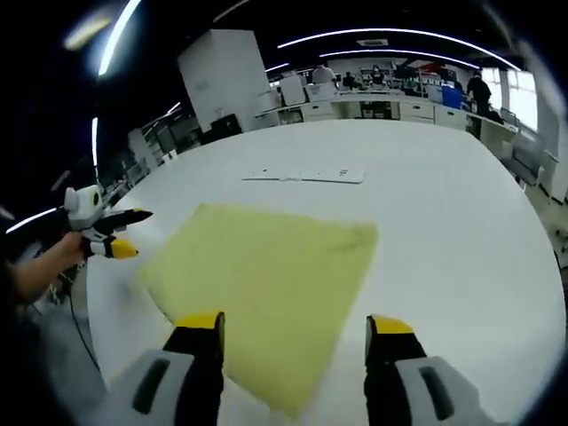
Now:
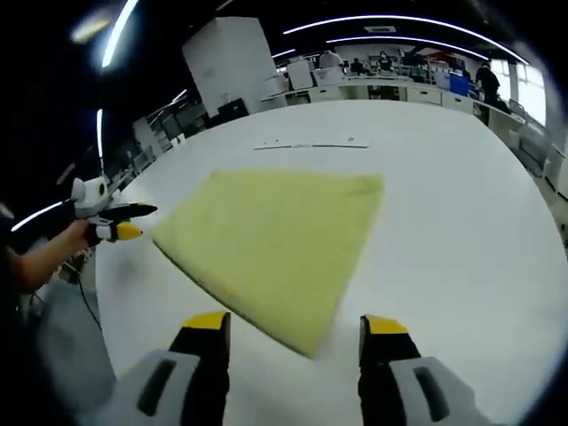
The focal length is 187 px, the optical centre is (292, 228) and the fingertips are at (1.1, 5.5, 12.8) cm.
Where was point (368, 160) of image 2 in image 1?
[362, 200]
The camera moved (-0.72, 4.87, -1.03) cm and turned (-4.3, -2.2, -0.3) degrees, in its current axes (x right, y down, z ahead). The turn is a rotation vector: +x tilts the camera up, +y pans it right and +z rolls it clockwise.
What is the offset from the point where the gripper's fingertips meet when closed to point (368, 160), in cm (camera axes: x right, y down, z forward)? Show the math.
In image 1: (362, 200)
Lens distortion: too large to triangulate
Depth by eye ≈ 28.3 cm
Right of the camera ≈ 12.9 cm
Down from the camera ≈ -11.6 cm
Offset = (right, down, depth) − fingertips = (12.9, -11.6, 28.3) − (1.1, 5.5, 12.8) = (11.8, -17.1, 15.5) cm
If I closed now, would that point be between the fingertips? no
